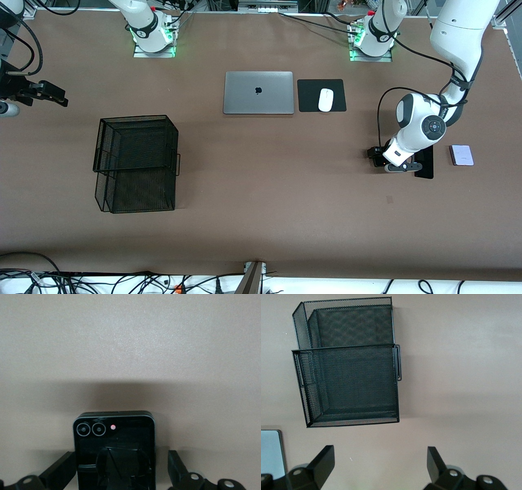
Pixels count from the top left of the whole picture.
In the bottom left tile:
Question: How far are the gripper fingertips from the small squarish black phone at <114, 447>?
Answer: 0.035 metres.

